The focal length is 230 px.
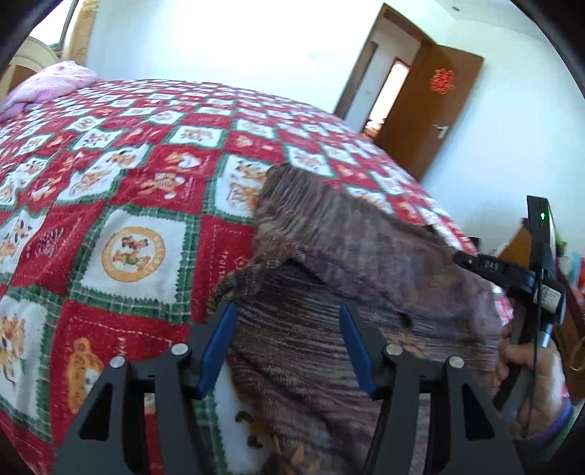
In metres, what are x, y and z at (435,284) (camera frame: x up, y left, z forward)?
(-0.040, -0.167, 0.208)

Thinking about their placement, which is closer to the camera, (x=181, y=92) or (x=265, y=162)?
(x=265, y=162)

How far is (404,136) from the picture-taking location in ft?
6.62

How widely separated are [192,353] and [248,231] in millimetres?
129

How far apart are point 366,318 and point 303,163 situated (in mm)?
271

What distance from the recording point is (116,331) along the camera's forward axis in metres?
0.09

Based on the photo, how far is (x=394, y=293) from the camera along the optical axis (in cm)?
18.4

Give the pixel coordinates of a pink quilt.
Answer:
(48, 86)

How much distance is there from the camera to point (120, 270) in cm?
11.9

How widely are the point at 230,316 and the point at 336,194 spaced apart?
0.665 ft

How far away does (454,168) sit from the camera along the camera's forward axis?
156.6 cm

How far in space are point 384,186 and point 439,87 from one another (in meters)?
2.33

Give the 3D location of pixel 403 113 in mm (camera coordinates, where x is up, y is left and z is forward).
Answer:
(1583, -1360, 1988)

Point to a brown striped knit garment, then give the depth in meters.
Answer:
(329, 226), 0.219 meters

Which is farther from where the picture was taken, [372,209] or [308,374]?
[372,209]

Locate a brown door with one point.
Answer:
(432, 106)

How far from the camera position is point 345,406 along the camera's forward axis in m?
0.10

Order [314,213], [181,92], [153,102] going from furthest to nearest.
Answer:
[181,92] → [153,102] → [314,213]

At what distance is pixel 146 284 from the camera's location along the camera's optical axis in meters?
0.12

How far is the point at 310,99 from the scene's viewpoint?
1.85 m
